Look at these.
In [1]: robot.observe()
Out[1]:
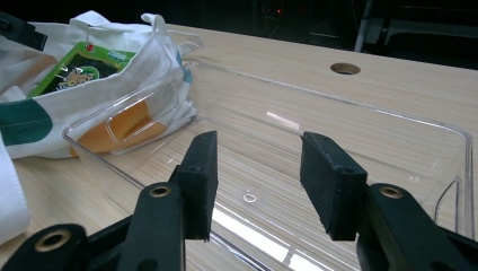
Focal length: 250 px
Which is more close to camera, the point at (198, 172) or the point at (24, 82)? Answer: It looks like the point at (198, 172) is nearer.
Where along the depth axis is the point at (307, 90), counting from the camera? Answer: Approximately 370 mm.
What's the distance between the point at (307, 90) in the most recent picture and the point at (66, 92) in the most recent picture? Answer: Around 301 mm.
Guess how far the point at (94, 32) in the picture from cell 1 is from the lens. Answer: 371 mm from the camera.
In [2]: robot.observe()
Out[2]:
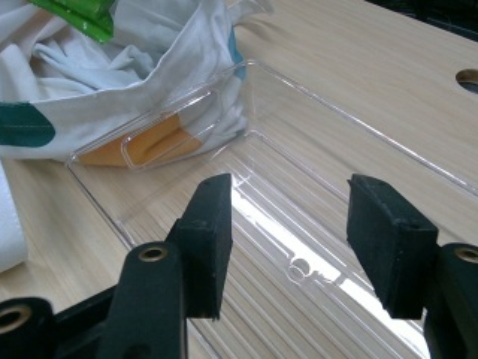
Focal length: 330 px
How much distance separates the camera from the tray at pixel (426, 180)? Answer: Estimated at 268 mm.
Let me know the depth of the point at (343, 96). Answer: The camera is 341 mm from the point at (343, 96).
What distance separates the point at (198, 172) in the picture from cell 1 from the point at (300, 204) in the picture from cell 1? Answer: It comes to 167 mm.
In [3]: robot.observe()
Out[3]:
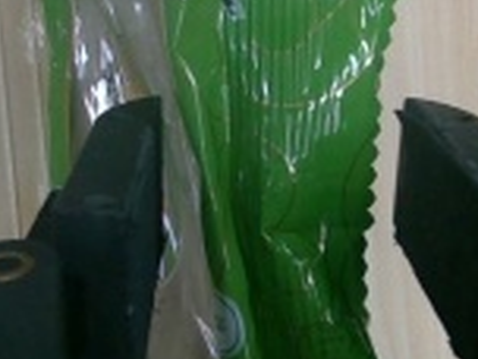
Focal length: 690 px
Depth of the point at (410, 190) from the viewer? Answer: Close to 96 mm.
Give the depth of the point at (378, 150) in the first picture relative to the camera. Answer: Around 267 mm.
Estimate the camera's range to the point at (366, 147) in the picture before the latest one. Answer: Around 295 mm.
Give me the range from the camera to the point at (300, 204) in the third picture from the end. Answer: 218 mm.
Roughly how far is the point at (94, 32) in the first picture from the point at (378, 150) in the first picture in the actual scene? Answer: Roughly 424 mm.
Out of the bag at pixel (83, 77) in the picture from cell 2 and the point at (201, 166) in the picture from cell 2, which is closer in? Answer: Looks like the point at (201, 166) in the picture from cell 2.
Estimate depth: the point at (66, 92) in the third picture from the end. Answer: The depth is 208 mm.
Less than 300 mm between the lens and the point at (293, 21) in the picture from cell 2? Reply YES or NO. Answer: NO
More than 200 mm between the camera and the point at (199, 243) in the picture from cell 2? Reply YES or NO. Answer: NO
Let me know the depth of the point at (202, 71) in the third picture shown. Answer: Roughly 72 mm from the viewpoint.
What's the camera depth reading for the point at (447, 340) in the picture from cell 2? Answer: It's 62 mm away.
